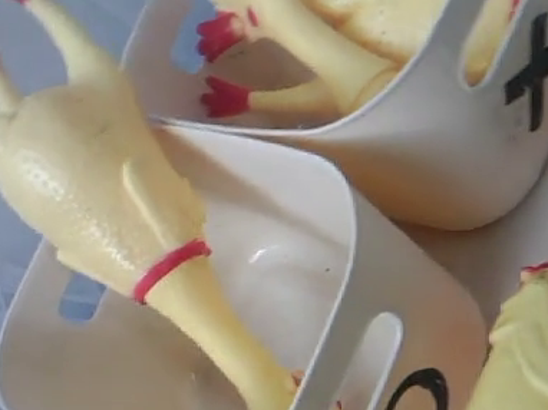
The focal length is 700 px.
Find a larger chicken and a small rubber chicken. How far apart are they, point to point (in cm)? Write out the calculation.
Larger chicken: at (355, 30), depth ≈ 42.1 cm
Small rubber chicken: at (71, 149), depth ≈ 35.5 cm
Difference across the image ≈ 16.8 cm
Depth difference = 42.1 - 35.5 = 6.6 cm
Total distance = √(difference across the image² + depth difference²) = √(16.8² + 6.6²) = 18.0 cm
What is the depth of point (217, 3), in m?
0.444
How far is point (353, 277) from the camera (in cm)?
27.2
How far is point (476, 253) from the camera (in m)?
0.408
